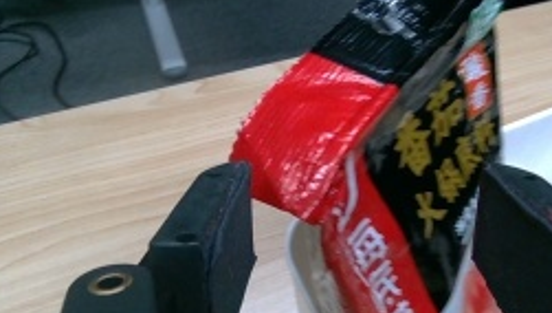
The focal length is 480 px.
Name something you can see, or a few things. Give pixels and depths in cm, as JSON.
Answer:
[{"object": "packet", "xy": [403, 199], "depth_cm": 17.5}]

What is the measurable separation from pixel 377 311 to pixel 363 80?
79 millimetres

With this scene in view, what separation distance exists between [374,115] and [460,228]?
9.0 cm

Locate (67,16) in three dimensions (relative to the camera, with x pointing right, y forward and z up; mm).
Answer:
(-662, 1605, 444)

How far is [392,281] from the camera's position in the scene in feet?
0.564

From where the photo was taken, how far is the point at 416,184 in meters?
0.181

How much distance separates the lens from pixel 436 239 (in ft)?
0.605

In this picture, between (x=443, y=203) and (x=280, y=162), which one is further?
(x=443, y=203)

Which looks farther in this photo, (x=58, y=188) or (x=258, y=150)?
(x=58, y=188)

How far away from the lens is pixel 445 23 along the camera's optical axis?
0.166 meters

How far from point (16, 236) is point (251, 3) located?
4.910 ft

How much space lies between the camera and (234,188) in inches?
3.60

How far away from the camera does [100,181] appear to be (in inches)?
13.50

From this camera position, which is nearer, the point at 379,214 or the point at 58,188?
the point at 379,214

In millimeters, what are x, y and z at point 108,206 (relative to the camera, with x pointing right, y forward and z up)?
(-111, 329, -34)

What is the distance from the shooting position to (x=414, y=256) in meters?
0.177

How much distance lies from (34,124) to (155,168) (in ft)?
0.346

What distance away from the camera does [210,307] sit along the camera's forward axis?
7.4cm
